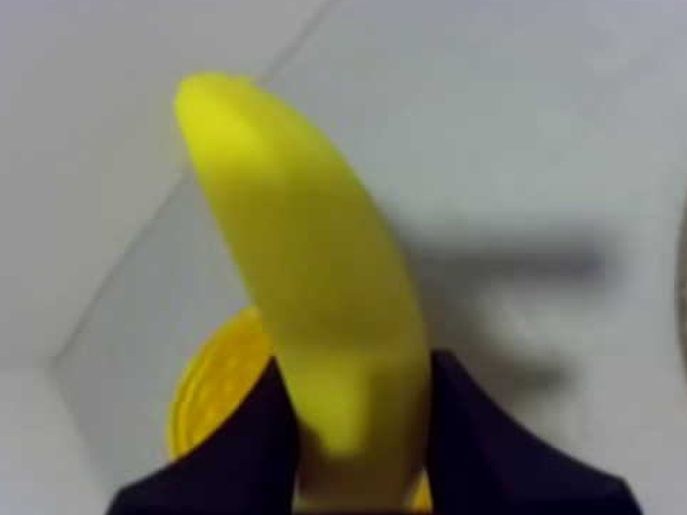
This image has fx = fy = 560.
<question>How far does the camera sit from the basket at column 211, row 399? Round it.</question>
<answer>36 centimeters</answer>
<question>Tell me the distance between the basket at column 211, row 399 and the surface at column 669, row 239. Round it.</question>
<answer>32 centimeters</answer>
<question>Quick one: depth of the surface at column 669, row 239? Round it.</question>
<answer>31 centimeters</answer>
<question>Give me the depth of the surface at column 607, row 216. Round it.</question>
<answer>33 centimeters</answer>
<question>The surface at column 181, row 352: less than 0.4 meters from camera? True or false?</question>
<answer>False</answer>
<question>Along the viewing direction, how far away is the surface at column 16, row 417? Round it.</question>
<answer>58 centimeters</answer>
